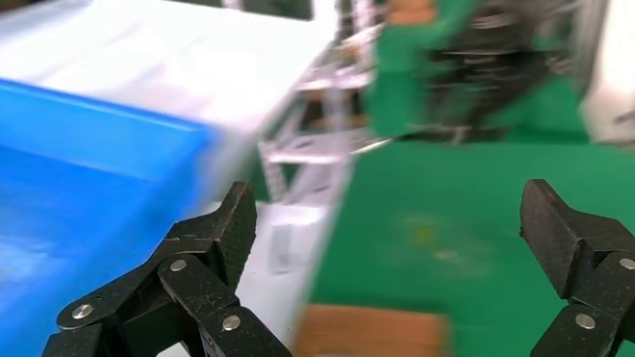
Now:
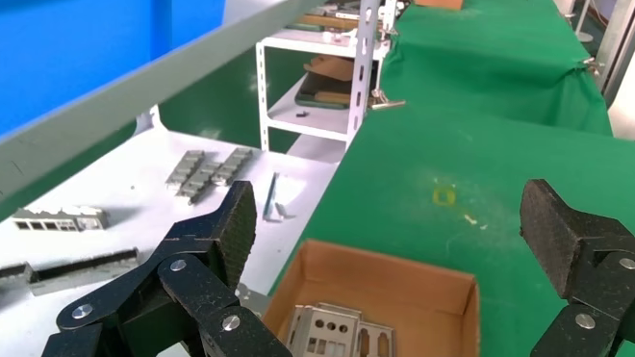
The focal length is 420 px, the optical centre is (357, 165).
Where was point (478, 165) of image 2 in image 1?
[457, 200]
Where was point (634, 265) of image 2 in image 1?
on the gripper
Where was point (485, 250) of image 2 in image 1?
[465, 285]
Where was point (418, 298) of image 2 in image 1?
[409, 342]
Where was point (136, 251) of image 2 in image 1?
hidden
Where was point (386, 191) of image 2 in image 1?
[377, 240]
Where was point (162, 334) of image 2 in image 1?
on the gripper
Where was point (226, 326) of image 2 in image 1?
on the gripper
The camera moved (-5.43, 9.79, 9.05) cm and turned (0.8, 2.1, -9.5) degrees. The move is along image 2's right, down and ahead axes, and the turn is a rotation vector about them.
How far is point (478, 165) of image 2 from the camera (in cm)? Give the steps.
In image 1: (457, 200)
Lens distortion: small
With the camera's turn undone = (457, 200) rotated by (-0.8, -2.1, 9.5) degrees = (434, 220)
Disparity in y = 220 − 165 = 55 px
Pixels from centre = 220 − 165 = 55 px
Depth = (focal length × move down − pixels from centre × move ahead) ÷ disparity = (420 × 9.79 − 55 × 9.05) ÷ 55 = (4111.8 − 497.75) ÷ 55 = 3614.05 ÷ 55 = 65.7 cm
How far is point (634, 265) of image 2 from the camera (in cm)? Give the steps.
In image 1: it moves with the camera, so can't triangulate
Depth by eye ≈ 10.4 cm
